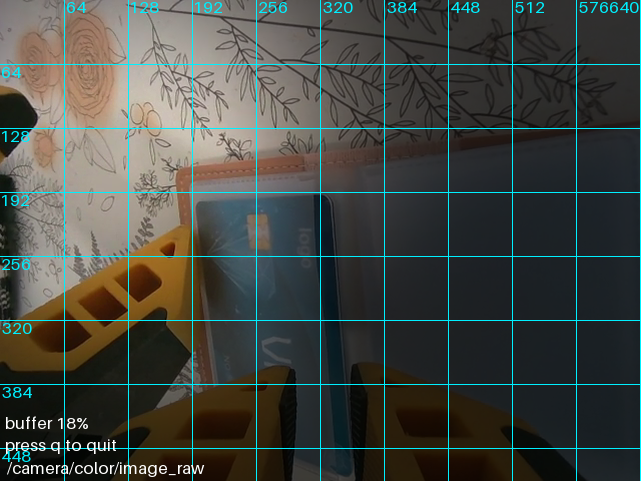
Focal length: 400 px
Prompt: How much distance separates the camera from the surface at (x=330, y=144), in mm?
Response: 113

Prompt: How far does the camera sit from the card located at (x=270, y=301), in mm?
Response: 125

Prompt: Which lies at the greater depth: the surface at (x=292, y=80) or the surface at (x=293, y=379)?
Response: surface at (x=292, y=80)

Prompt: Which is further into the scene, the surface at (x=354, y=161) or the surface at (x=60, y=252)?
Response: surface at (x=60, y=252)

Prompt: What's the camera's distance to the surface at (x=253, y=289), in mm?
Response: 128

